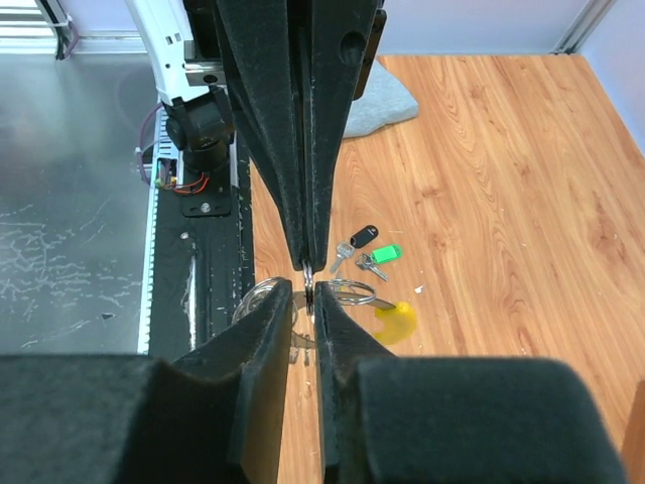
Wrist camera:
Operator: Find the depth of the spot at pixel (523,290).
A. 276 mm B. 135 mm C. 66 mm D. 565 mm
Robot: D
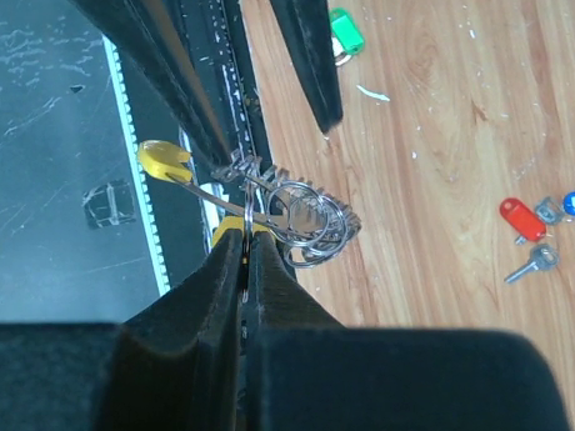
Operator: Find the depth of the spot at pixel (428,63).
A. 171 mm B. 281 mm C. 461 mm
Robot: C
